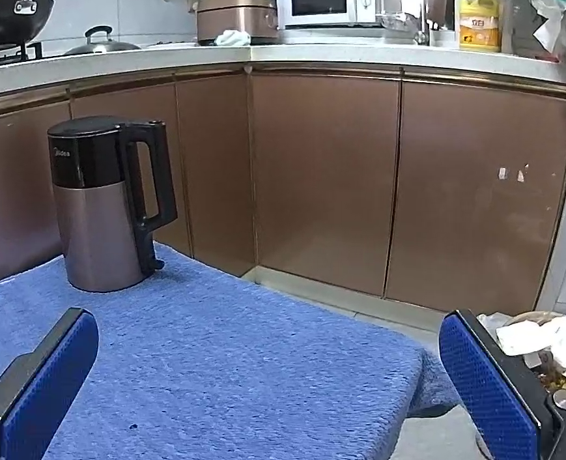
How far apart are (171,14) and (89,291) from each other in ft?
4.388

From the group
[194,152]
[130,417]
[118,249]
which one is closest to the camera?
[130,417]

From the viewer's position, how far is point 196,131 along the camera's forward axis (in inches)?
38.11

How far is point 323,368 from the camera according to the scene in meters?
0.419

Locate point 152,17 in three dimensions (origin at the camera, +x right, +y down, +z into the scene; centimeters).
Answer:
(-51.3, -83.1, 136.9)

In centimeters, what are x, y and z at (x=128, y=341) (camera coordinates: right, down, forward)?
(-18.6, 13.9, 45.2)

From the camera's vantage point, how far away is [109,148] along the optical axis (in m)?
0.493

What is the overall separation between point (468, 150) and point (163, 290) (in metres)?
0.762

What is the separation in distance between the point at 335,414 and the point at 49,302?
16.71 inches

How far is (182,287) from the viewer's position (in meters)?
0.568

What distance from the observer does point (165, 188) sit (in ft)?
1.734

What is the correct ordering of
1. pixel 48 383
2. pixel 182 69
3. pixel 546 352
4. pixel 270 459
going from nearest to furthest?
pixel 48 383 → pixel 270 459 → pixel 546 352 → pixel 182 69

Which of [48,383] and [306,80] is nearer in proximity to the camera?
[48,383]

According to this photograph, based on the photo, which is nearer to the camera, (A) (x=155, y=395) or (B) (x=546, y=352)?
(A) (x=155, y=395)

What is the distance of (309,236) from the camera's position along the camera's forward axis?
3.968 feet

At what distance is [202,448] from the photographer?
0.320 meters

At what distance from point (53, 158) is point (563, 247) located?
1.018 meters

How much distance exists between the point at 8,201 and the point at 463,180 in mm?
987

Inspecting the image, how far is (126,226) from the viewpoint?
0.542 metres

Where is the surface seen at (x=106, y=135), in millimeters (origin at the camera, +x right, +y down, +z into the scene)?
(-233, -122, 484)

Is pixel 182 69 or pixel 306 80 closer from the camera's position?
pixel 182 69

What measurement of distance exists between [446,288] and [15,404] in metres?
1.120

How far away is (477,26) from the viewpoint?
111.9cm
